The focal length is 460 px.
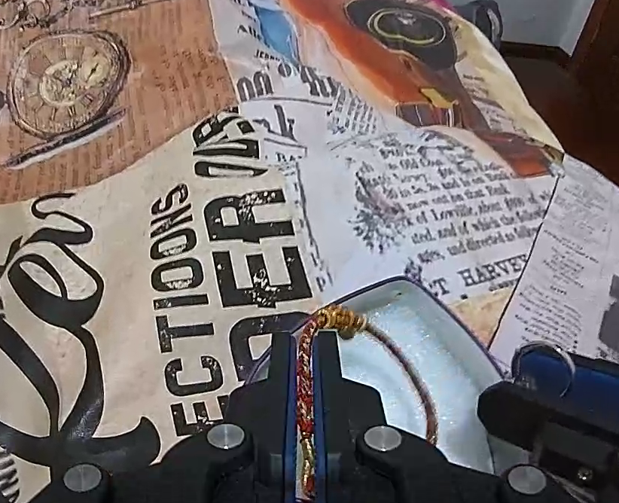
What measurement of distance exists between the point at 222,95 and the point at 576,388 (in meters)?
0.343

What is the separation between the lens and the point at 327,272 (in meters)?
0.219

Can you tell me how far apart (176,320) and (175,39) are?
327mm

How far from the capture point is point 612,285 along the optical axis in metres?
0.228

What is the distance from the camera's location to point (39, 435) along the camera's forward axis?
0.524ft

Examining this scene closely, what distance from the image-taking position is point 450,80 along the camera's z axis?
543 millimetres

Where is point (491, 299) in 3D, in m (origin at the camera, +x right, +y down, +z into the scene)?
(0.090, 0.024, 0.218)

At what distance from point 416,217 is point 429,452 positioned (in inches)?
7.02

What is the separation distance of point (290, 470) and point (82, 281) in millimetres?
184

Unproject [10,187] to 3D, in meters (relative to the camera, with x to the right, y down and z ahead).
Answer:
(-0.253, -0.051, 0.330)

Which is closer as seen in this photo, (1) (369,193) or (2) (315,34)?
(1) (369,193)

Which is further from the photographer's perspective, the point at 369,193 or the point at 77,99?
the point at 77,99

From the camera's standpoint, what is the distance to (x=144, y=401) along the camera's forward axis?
0.163 metres

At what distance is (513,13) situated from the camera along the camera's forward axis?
1.658 m

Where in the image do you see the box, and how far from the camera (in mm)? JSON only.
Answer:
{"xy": [461, 340], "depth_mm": 167}

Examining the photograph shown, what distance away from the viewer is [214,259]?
8.04 inches

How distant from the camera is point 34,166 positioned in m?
0.348

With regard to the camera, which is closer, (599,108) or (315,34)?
(315,34)
